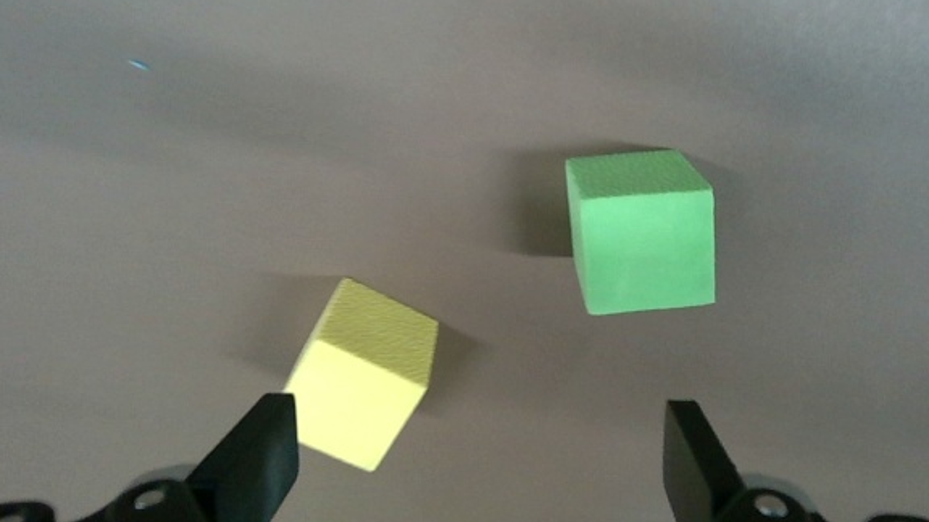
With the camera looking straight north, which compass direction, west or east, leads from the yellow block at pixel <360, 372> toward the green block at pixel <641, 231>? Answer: East.
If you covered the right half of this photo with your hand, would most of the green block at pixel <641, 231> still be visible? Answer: No.
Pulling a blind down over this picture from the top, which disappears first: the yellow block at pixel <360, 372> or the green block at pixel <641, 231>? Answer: The green block.
